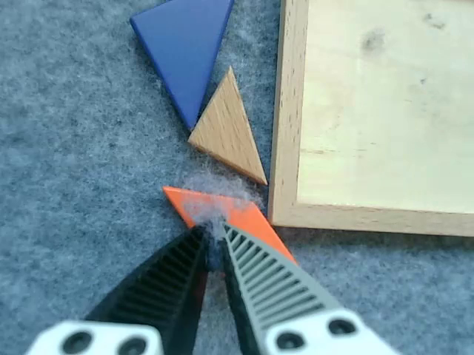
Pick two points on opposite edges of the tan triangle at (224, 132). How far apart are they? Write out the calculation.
True span ≈ 2.3 cm
Endpoints: (190, 143), (249, 125)
Apparent span = √((249 − 190)² + (143 − 125)²) = 62 px
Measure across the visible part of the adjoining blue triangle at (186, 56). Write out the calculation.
True span ≈ 2.7 cm
Endpoints: (142, 43), (213, 65)
Apparent span = √((213 − 142)² + (65 − 43)²) = 74 px
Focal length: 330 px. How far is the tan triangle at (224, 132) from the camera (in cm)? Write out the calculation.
Depth = focal length × true span / apparent span = 330 × 2.3 / 62 = 12.2 cm
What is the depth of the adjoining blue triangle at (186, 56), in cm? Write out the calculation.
Depth = focal length × true span / apparent span = 330 × 2.7 / 74 = 12.0 cm
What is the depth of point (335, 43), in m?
0.14
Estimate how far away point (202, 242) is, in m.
0.11
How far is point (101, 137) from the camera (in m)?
0.13
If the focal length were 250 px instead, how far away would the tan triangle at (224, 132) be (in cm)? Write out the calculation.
Depth = focal length × true span / apparent span = 250 × 2.3 / 62 = 9.3 cm
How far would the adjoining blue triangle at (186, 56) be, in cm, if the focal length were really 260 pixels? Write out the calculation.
Depth = focal length × true span / apparent span = 260 × 2.7 / 74 = 9.5 cm
